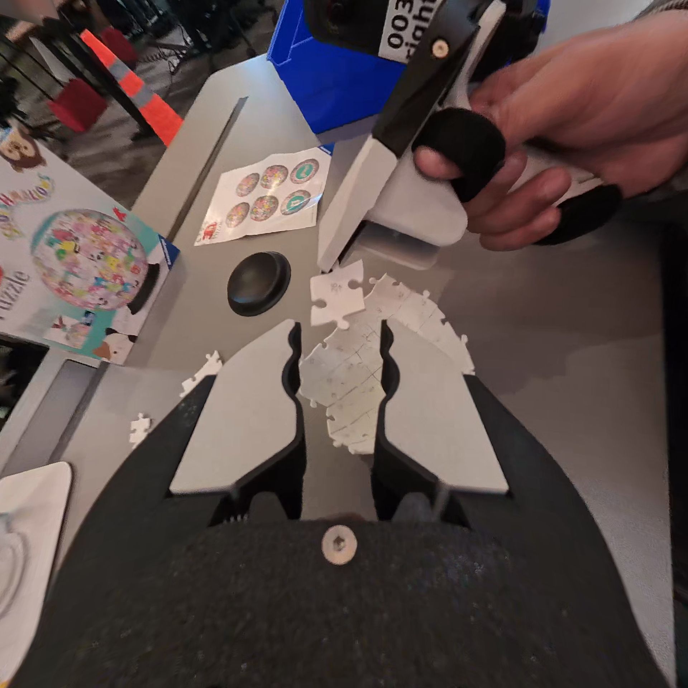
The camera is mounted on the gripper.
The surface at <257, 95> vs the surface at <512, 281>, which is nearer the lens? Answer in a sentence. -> Measured from the camera, the closer of the surface at <257, 95> and the surface at <512, 281> is the surface at <512, 281>.
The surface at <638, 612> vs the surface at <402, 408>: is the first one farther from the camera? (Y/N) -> Y
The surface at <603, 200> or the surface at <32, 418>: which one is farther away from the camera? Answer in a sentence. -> Comparing the surface at <603, 200> with the surface at <32, 418>, the object at greater depth is the surface at <32, 418>.
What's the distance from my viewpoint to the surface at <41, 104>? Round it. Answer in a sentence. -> Along the camera's viewing axis, the surface at <41, 104> is 381 centimetres out.
